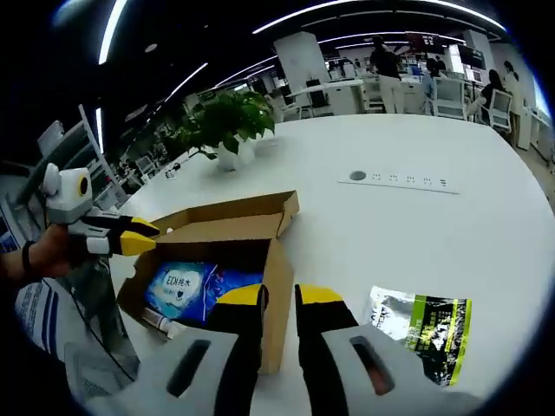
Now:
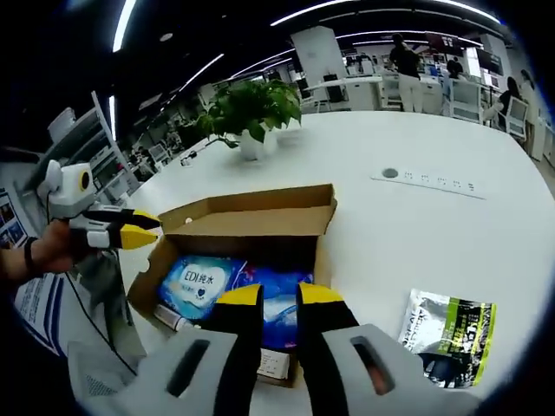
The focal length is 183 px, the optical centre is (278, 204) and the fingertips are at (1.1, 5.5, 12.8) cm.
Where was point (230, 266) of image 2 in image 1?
[203, 270]
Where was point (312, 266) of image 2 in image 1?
[263, 267]
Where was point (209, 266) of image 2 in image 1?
[186, 270]
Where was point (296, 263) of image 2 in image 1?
[258, 265]
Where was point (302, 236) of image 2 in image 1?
[260, 239]
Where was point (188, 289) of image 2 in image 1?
[169, 292]
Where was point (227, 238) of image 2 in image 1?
[202, 245]
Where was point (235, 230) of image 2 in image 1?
[209, 237]
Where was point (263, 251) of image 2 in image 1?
[231, 255]
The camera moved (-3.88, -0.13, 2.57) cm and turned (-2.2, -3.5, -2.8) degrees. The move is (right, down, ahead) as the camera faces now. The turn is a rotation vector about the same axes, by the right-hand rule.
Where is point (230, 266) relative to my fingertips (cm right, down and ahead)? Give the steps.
Same point in image 1: (203, 270)
Lens distortion: too large to triangulate
Depth ≈ 25.9 cm
Right of the camera ≈ -7.3 cm
Down from the camera ≈ 9.3 cm
From the fingertips = (right, down, depth) - fingertips = (-7.3, 9.3, 25.9) - (1.1, 5.5, 12.8) = (-8.4, 3.8, 13.1) cm
Is that point where the fingertips would close? no
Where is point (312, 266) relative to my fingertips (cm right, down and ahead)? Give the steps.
Same point in image 1: (263, 267)
Lens distortion: too large to triangulate
Depth ≈ 22.1 cm
Right of the camera ≈ 4.4 cm
Down from the camera ≈ 7.9 cm
From the fingertips = (right, down, depth) - fingertips = (4.4, 7.9, 22.1) - (1.1, 5.5, 12.8) = (3.3, 2.4, 9.3) cm
Is that point where the fingertips would close? no
